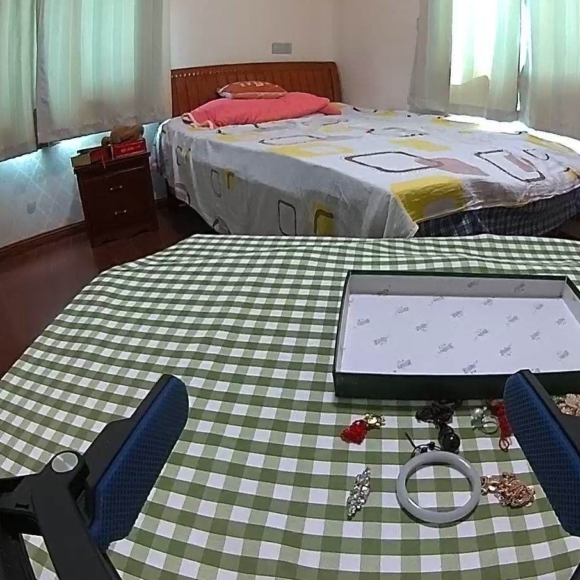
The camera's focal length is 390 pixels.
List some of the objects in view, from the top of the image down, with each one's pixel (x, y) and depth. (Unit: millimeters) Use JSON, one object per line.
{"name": "pink pillow", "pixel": [221, 112], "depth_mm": 2084}
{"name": "brown wooden nightstand", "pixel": [117, 196], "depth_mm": 1933}
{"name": "black cord necklace", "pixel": [440, 414], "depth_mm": 346}
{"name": "red beaded pendant", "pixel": [356, 432], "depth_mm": 329}
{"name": "gold jewelry piece", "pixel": [511, 491], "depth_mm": 265}
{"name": "silver brooch", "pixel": [356, 498], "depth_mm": 274}
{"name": "white jade bangle", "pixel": [433, 516], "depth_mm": 248}

